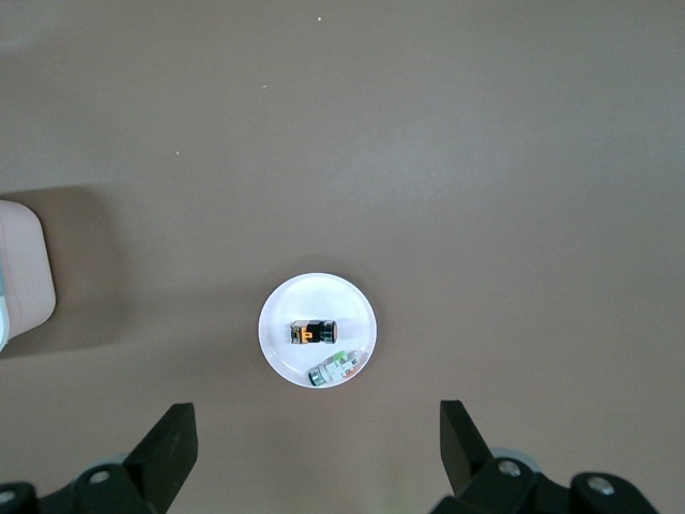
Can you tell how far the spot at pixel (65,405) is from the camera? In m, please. Around 0.67m.
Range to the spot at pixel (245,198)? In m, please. 0.64m, roughly.
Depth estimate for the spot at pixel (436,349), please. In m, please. About 0.67m.
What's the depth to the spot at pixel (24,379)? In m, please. Maybe 0.67m.
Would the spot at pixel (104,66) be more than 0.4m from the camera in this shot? Yes.
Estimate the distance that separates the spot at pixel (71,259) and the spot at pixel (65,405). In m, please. It comes to 0.24m.
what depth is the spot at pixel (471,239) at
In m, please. Looks like 0.65m.
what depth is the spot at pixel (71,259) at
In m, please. Roughly 0.65m.
